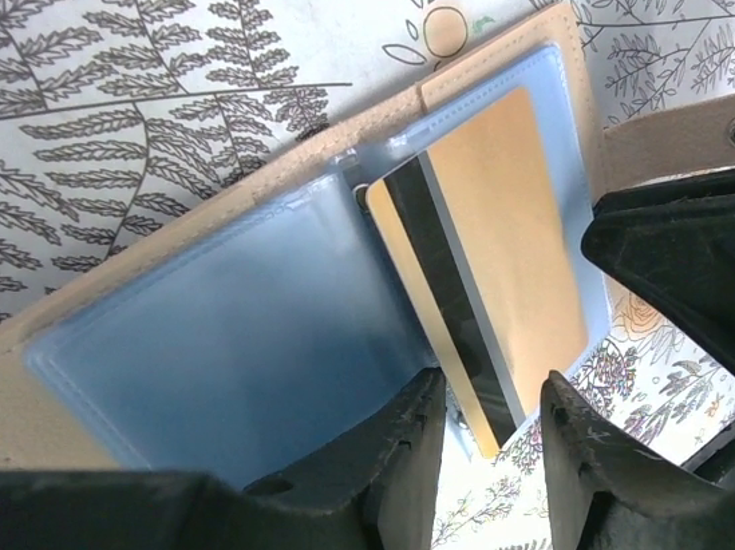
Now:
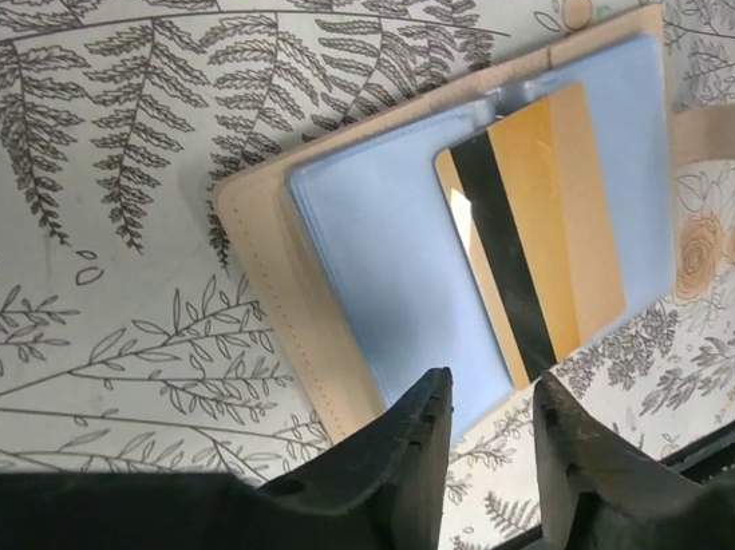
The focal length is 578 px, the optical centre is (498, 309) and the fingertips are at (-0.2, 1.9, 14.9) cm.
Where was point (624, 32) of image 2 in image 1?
[522, 45]
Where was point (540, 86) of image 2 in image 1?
[410, 140]
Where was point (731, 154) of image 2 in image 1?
[679, 168]
